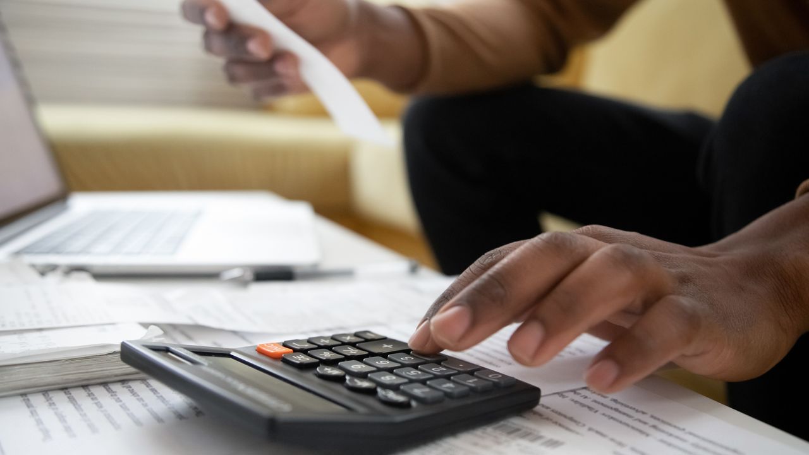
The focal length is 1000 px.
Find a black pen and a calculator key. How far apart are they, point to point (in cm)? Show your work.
Black pen: at (318, 272), depth ≈ 68.0 cm
Calculator key: at (383, 346), depth ≈ 46.0 cm
Offset in the image plane ≈ 5.5 cm
Depth offset = 68.0 − 46.0 = 22.0 cm
Distance = √(offset in the image plane² + depth offset²) = √(5.5² + 22.0²) = 22.7 cm
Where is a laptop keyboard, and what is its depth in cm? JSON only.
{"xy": [118, 233], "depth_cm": 73.1}
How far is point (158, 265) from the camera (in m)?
0.644
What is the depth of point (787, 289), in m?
0.475
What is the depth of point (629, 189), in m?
0.800
